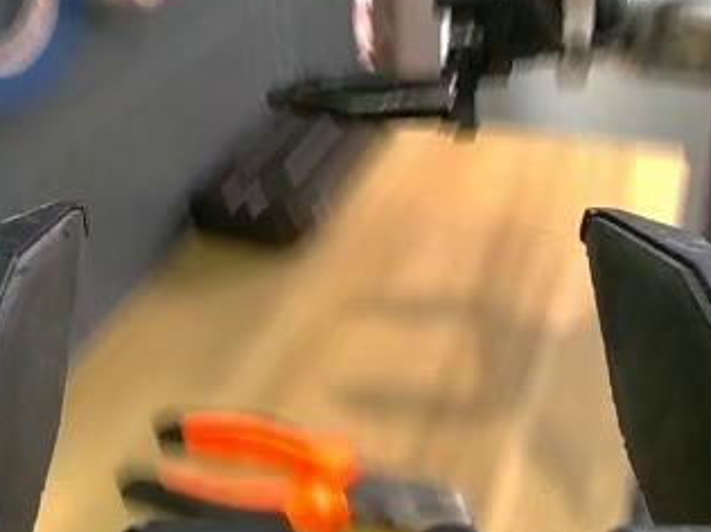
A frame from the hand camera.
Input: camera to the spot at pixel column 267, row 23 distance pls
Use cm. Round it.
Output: 63 cm.
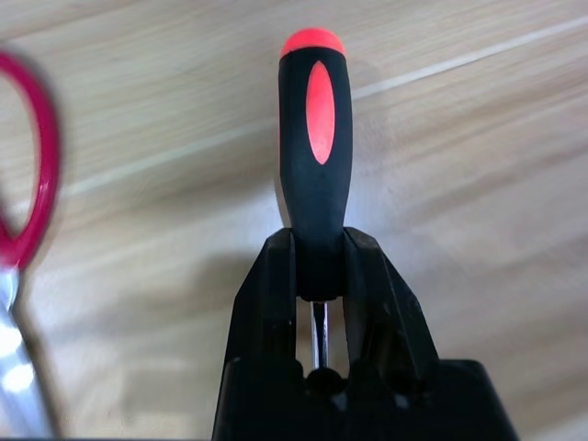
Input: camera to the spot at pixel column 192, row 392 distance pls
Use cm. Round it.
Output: 12 cm.
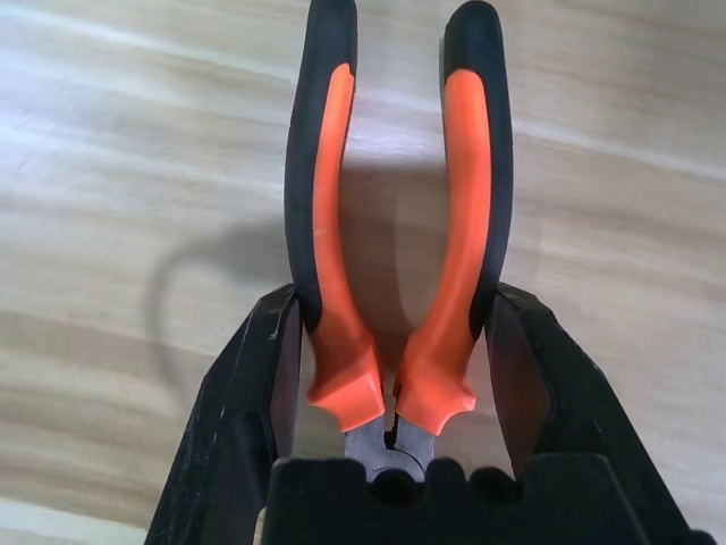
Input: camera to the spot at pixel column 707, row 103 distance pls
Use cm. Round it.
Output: 12 cm.
